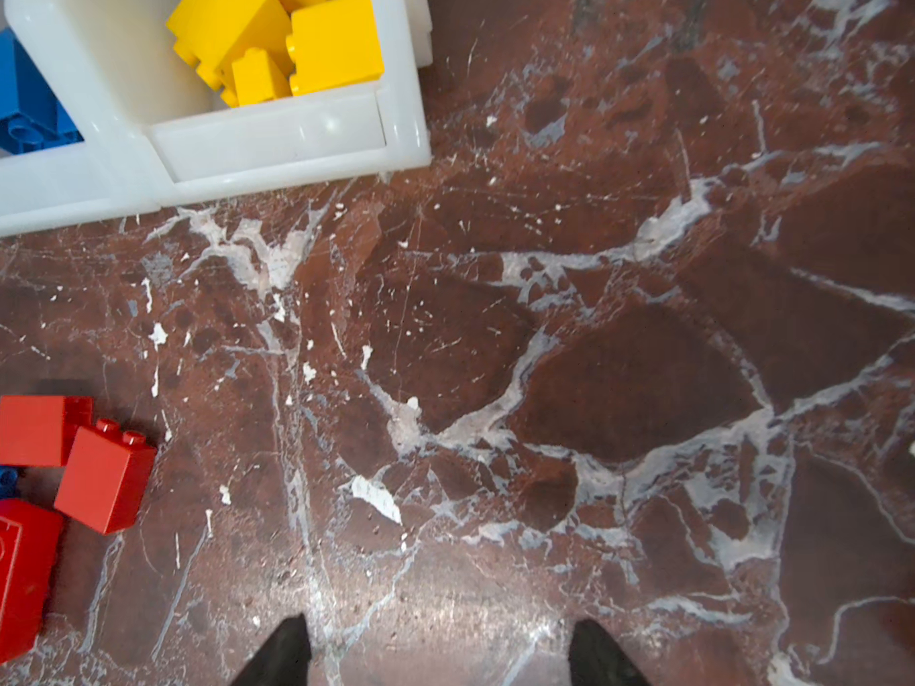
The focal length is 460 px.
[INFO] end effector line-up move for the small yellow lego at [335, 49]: left by 1 inch; up by 5 inches
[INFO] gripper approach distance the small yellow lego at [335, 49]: 6 inches
